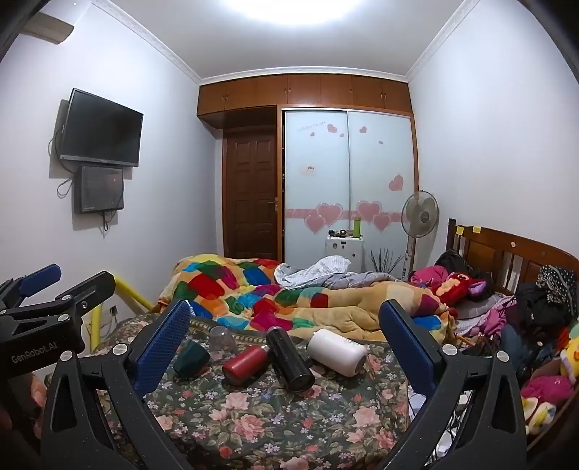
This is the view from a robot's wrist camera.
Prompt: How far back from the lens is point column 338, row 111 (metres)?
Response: 2.086

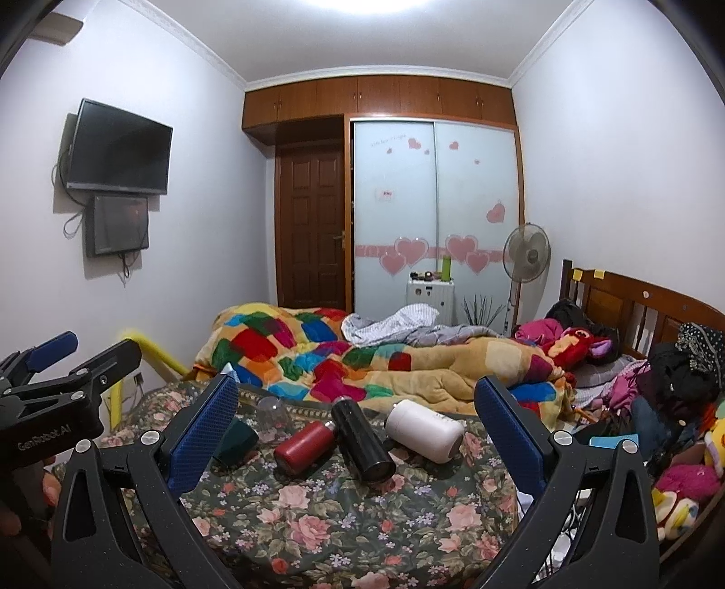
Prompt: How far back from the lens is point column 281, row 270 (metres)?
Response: 3.044

